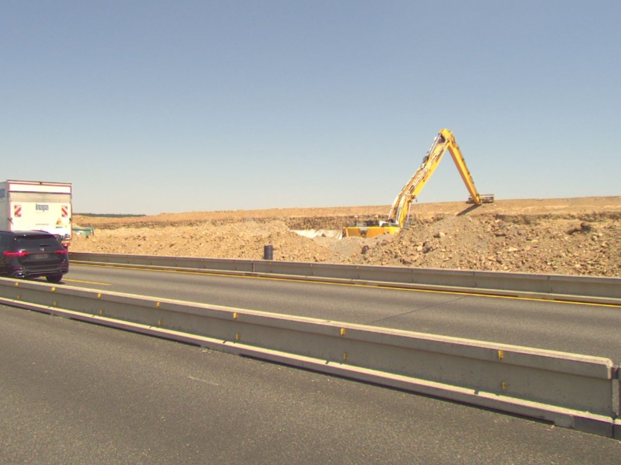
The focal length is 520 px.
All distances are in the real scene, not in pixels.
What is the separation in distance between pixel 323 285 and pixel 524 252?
6.92 m

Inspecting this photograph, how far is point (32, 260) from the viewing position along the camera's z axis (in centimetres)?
1180

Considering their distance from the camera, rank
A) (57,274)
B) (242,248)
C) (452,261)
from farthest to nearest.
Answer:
1. (242,248)
2. (452,261)
3. (57,274)

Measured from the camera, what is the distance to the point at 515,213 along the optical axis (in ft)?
129

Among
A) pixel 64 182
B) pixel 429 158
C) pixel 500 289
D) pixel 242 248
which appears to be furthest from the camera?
pixel 429 158

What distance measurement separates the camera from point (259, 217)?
56051mm

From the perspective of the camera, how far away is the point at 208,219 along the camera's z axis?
60802mm

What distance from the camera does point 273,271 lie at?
1524 cm

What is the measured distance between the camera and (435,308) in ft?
31.4

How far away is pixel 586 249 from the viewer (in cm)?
1588

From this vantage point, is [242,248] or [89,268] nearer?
[89,268]

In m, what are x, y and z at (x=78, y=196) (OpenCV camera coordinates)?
(-9.35, -1.42, 20.54)

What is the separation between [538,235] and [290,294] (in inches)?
374

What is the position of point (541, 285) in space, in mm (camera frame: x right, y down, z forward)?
(4599, 1019, 10788)

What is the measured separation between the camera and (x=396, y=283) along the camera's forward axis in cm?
1271

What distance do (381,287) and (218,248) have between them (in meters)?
13.1

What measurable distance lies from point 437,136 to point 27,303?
100 feet

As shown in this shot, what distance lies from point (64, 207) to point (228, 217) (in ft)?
128

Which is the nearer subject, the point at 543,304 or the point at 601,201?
the point at 543,304

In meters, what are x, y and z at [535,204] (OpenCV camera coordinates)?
(16.42, -2.01, 39.43)

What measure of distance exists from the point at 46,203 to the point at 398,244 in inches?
529

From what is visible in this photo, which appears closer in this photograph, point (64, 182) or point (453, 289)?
point (453, 289)

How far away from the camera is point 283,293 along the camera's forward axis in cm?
1185
